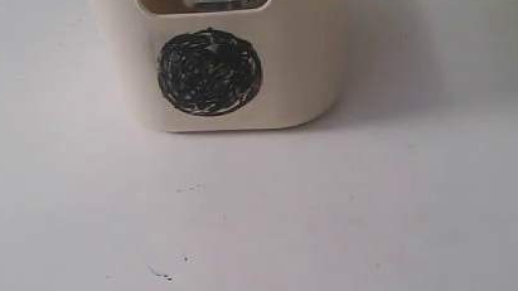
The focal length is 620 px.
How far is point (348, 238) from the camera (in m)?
0.34
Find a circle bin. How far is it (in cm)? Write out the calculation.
Location: (219, 17)
Edge pixels: (97, 20), (344, 20)
Apparent span = 344 - 97 = 247 px
True span ≈ 15.5 cm
Distance from the camera = focal length * true span / apparent span = 620 * 15.5 / 247 = 38.9 cm
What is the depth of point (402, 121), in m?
0.42
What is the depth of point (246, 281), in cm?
32.2
